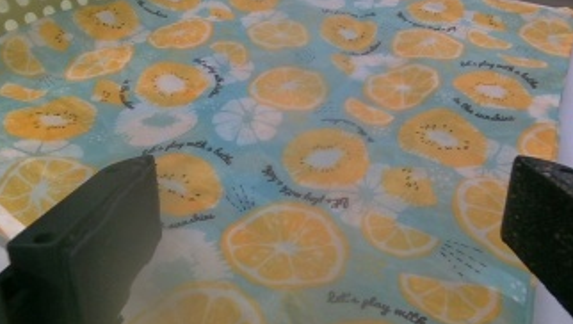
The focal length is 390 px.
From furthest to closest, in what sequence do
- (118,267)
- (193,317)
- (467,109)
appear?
(467,109) > (193,317) > (118,267)

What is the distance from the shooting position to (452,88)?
241mm

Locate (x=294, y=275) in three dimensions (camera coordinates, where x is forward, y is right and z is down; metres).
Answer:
(0.152, 0.003, 0.044)

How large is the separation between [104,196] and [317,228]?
110mm

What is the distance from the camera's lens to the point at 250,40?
11.57 inches

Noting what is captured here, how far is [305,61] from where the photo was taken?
27.3 cm

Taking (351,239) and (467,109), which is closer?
(351,239)

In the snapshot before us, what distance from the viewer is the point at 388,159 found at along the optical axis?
0.20 m

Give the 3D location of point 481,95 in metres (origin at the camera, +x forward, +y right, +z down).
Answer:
(0.234, 0.120, -0.041)

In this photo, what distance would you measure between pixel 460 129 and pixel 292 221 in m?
0.11

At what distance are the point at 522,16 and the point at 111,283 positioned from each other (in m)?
0.35

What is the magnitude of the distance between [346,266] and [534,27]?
263 mm

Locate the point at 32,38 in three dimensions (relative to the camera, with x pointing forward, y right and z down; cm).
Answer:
(28.0, -18.5, -9.0)

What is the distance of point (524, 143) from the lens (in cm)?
20.1

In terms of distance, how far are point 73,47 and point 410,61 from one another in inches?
9.55

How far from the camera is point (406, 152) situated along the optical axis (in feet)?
0.66

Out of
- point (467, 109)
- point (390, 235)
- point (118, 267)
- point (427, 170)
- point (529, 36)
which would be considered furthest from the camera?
point (529, 36)

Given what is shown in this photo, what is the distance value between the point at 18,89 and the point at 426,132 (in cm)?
25.4

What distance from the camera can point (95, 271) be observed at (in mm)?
67

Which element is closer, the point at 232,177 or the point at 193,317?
the point at 193,317

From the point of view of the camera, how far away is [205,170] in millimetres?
199

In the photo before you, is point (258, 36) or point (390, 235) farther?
point (258, 36)

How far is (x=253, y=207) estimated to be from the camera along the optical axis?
0.597 ft
